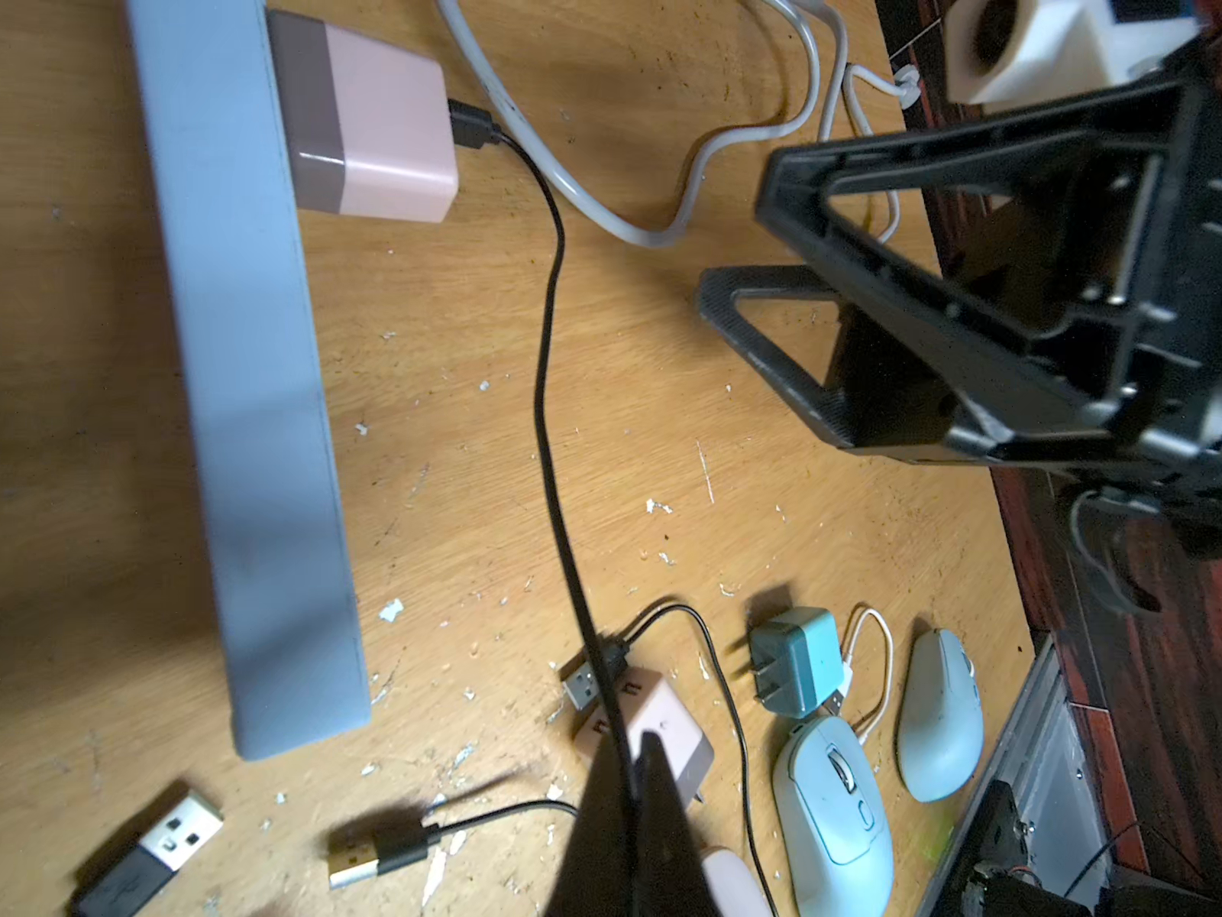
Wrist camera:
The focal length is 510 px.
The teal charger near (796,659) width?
Approx. 2.0 in
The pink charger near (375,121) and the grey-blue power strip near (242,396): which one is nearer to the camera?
The grey-blue power strip
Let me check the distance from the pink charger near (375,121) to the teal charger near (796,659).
Approx. 10.4 in
